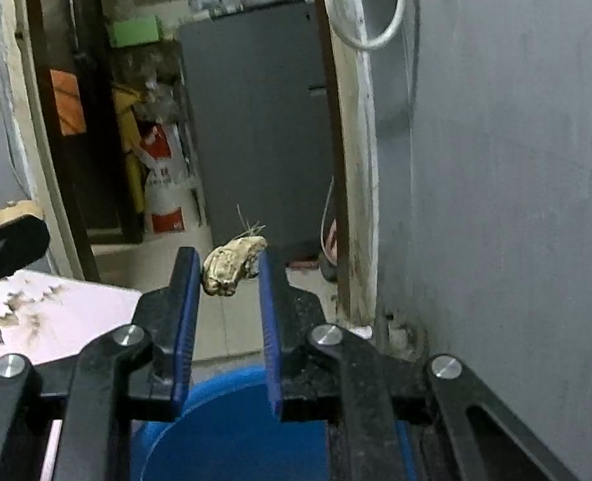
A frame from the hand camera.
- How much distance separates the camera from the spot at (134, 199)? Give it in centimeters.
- 162.4 cm
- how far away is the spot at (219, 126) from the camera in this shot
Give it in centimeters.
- 108.2 cm
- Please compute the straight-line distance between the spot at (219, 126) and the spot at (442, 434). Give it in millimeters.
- 1110 mm
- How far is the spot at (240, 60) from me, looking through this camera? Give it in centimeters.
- 102.4 cm
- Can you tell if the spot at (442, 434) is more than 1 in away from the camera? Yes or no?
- yes
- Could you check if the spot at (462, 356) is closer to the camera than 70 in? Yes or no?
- yes
